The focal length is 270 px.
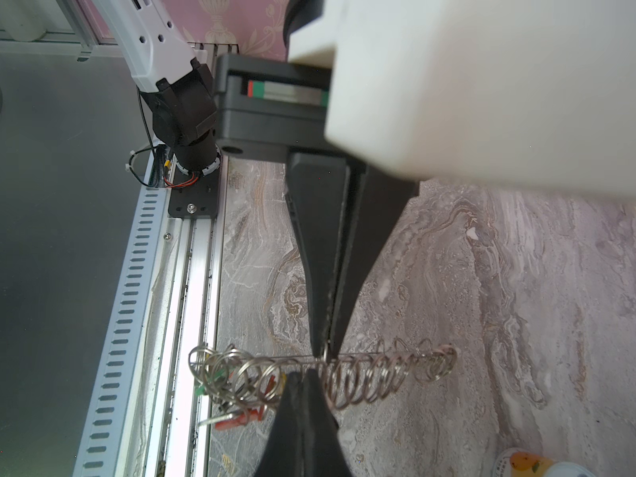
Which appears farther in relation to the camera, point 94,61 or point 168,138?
point 94,61

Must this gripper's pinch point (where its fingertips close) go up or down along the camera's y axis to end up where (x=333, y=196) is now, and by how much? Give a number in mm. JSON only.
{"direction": "up", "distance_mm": 62}

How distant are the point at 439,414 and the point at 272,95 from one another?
374mm

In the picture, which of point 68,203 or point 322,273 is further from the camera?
point 68,203

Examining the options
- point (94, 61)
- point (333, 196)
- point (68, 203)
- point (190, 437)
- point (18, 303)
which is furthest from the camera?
point (94, 61)

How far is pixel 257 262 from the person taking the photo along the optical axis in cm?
37.4

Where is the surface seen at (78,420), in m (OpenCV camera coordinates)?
(-0.256, 0.182, 0.274)

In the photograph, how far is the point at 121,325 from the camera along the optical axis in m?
0.316

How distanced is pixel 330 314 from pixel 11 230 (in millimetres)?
486

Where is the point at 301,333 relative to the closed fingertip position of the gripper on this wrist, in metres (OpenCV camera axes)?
(-0.015, 0.065, 0.249)

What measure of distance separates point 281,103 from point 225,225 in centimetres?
33.0

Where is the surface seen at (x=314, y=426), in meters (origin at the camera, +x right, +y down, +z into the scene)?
(-0.001, 0.045, 0.069)

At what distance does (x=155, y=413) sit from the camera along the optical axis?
0.288 metres

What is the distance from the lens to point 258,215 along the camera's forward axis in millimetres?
405

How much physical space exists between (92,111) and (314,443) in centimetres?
60.6

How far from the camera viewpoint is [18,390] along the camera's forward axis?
27.6 centimetres

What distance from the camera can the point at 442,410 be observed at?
33.3 cm

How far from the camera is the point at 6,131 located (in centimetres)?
40.2

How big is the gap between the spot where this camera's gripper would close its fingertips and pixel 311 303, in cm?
2.8

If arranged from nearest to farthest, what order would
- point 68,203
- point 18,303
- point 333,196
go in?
point 333,196, point 18,303, point 68,203

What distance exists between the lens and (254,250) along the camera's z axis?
0.381 m

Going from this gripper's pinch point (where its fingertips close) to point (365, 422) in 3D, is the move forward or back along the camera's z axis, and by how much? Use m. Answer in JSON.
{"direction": "forward", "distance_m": 0.220}

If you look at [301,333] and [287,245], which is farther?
[287,245]

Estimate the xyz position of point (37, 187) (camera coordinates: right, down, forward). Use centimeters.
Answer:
(-42.1, -7.2, 37.1)

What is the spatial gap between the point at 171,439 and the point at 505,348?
1.371 ft

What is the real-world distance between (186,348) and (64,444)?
137 millimetres

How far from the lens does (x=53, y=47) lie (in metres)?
0.492
